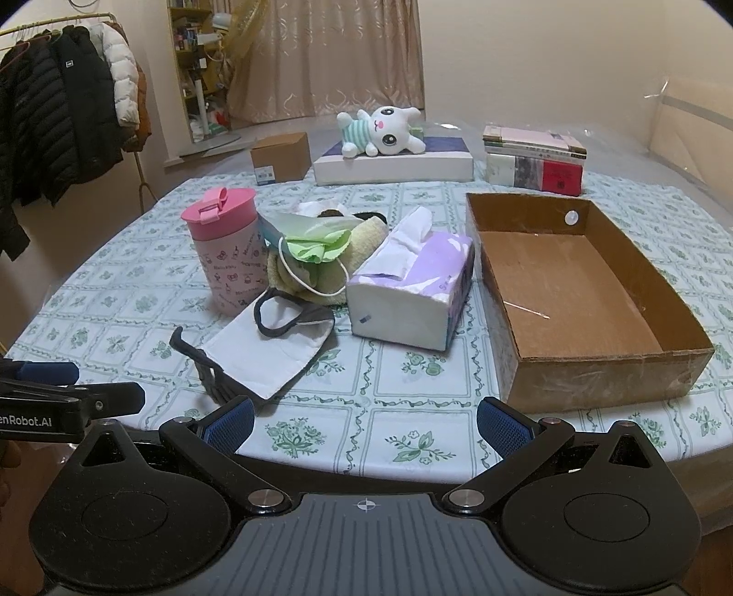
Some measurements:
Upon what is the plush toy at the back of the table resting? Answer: On a flat white and dark blue box.
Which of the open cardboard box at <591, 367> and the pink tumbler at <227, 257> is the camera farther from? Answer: The pink tumbler.
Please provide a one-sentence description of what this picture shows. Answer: A black robotic gripper faces a table with a floral covering that holds various household items, with jackets hanging on a rack and a curtain in the background.
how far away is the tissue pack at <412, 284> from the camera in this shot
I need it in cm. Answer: 29.2 cm.
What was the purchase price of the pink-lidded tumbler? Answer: The photo cannot show its price.
